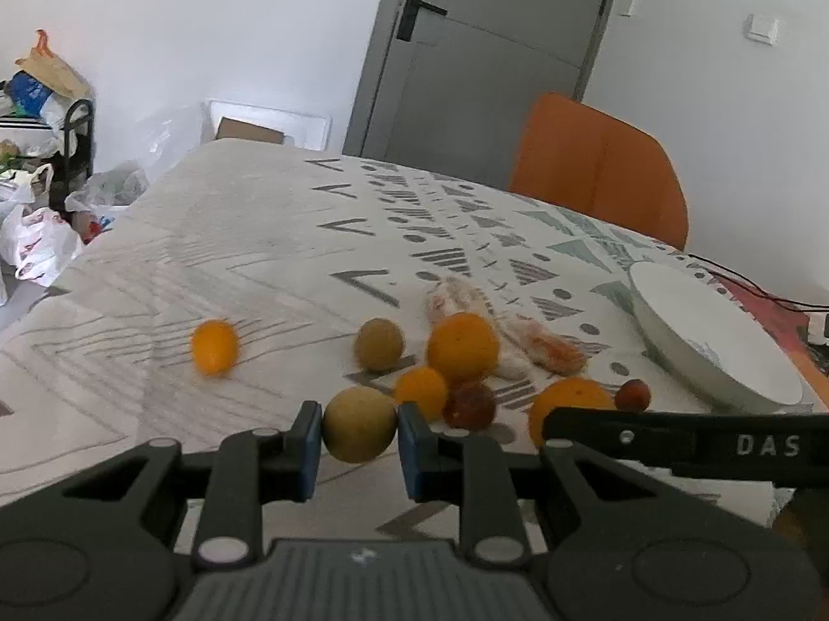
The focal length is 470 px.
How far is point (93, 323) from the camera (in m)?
0.21
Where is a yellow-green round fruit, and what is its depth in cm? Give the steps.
Location: (359, 424)
Opposite edges: (351, 463), (366, 387)
Size in the image = sqrt((366 - 351)**2 + (463 - 387)**2) = 77 px
Real size ~ 2.4 cm
Depth = focal length * real size / size in the image = 470 * 2.4 / 77 = 14.6 cm
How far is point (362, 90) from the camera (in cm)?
161.1
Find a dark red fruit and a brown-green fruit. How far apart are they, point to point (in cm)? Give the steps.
Dark red fruit: at (470, 405), depth ~ 21.0 cm
Brown-green fruit: at (380, 345), depth ~ 23.2 cm
Difference across the image ~ 4.9 cm
Depth difference = 23.2 - 21.0 = 2.2 cm
Distance = sqrt(difference across the image**2 + depth difference**2) = sqrt(4.9**2 + 2.2**2) = 5.4 cm
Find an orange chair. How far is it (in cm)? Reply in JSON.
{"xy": [598, 166], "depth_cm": 87.3}
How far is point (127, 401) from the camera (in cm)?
17.7
